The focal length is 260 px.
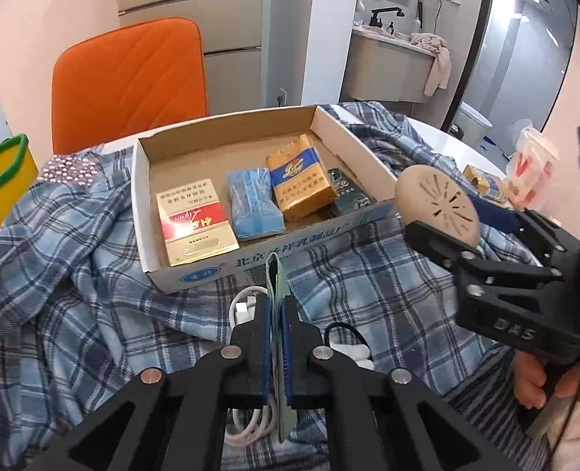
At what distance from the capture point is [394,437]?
48mm

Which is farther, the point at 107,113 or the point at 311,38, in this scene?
the point at 311,38

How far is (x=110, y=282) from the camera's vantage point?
16.4 centimetres

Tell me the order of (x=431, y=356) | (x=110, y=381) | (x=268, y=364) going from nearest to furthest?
1. (x=268, y=364)
2. (x=110, y=381)
3. (x=431, y=356)

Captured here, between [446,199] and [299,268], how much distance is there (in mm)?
131

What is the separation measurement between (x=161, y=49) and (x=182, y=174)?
25.6 cm

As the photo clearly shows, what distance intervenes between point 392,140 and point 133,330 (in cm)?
36.2

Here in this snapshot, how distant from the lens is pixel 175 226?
195mm

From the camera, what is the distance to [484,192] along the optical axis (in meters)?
0.314

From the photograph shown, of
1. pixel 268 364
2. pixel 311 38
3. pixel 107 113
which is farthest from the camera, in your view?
pixel 311 38

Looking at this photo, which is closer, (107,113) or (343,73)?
(107,113)

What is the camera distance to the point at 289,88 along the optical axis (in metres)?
1.221

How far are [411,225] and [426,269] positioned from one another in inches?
4.35

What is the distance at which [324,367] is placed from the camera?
2.76 inches

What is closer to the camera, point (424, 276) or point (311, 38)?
point (424, 276)

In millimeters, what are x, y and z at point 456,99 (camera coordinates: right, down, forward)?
(1257, -1001, 1399)

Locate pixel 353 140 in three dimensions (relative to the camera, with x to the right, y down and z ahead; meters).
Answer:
(0.075, -0.110, 0.279)

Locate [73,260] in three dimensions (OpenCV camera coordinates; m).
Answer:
(-0.180, 0.021, 0.156)

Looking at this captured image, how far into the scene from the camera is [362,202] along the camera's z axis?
0.237 m

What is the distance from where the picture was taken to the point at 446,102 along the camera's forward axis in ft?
4.726

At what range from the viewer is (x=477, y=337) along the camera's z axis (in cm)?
18.2

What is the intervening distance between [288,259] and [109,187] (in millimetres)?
228

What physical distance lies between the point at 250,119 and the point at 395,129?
0.249 m
